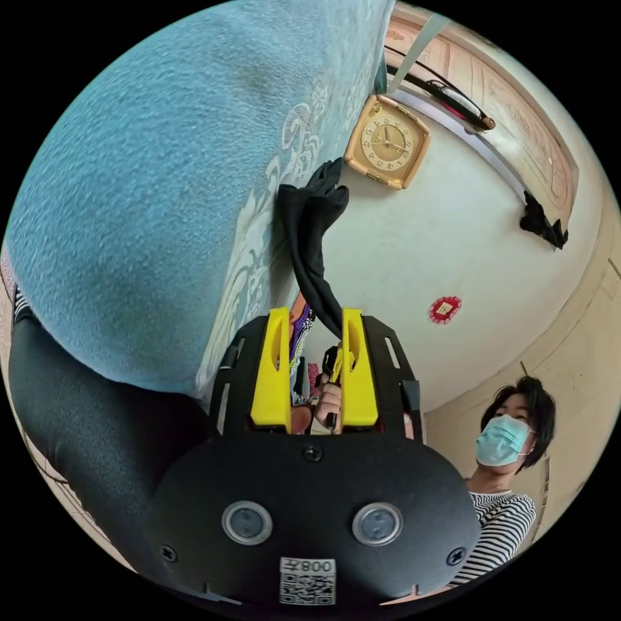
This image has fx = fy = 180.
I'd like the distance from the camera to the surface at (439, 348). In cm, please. 184 cm.
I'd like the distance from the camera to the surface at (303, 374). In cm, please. 202 cm.
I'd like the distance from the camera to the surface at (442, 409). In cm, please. 294 cm.
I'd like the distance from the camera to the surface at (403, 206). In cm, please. 98 cm.
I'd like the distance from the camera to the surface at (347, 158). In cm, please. 69 cm.
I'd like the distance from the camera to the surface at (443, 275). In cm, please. 124 cm.
